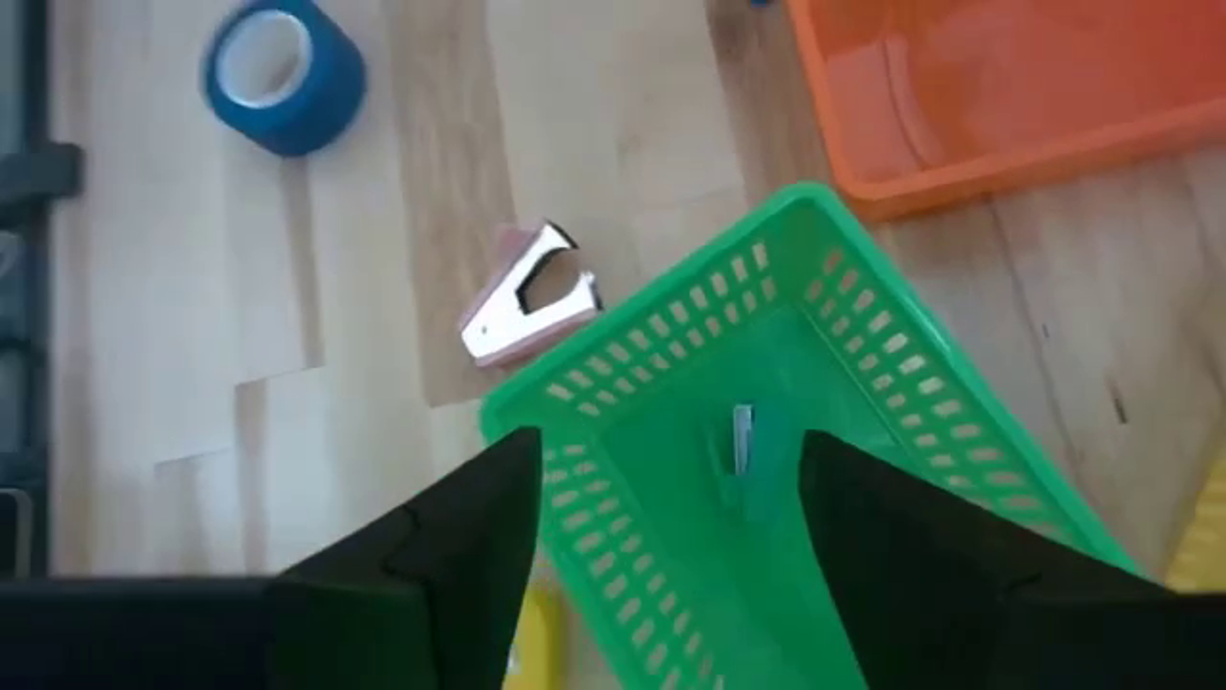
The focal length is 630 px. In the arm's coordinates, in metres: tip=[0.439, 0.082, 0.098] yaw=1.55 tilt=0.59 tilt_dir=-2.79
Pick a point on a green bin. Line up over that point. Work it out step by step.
Green bin: pixel (767, 441)
Where the gripper would land: (719, 461)
Offset right in the picture: about 0.016 m
Offset up in the picture: about 0.006 m
Picture right, in the arm's axes = (cos(yaw), sin(yaw)) = (cos(1.55), sin(1.55)) = (0.021, 1.000)
Picture up, in the arm's axes = (-sin(yaw), cos(yaw)) = (-1.000, 0.021)
Move = offset right * picture right + offset up * picture up = 0.016 * (0.021, 1.000) + 0.006 * (-1.000, 0.021) = (-0.006, 0.016) m
Target = tip + move = (0.439, 0.082) + (-0.006, 0.016) = (0.433, 0.098) m
Length of the move = sqrt((-0.006)^2 + 0.016^2) = 0.017 m
Lined up already (within 0.02 m)? 0.017 < 0.02, so yes
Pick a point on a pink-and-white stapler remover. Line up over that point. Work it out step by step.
Pink-and-white stapler remover: pixel (502, 322)
Where the gripper would land: (719, 461)
Offset right in the picture: about -0.074 m
Offset up in the picture: about 0.047 m
Picture right, in the arm's axes = (cos(yaw), sin(yaw)) = (cos(1.55), sin(1.55)) = (0.021, 1.000)
Picture up, in the arm's axes = (-sin(yaw), cos(yaw)) = (-1.000, 0.021)
Move = offset right * picture right + offset up * picture up = -0.074 * (0.021, 1.000) + 0.047 * (-1.000, 0.021) = (-0.049, -0.073) m
Target = tip + move = (0.439, 0.082) + (-0.049, -0.073) = (0.390, 0.009) m
Length of the move = sqrt((-0.049)^2 + (-0.073)^2) = 0.088 m
Lined up already (within 0.02 m)? 0.088 >= 0.02, so no
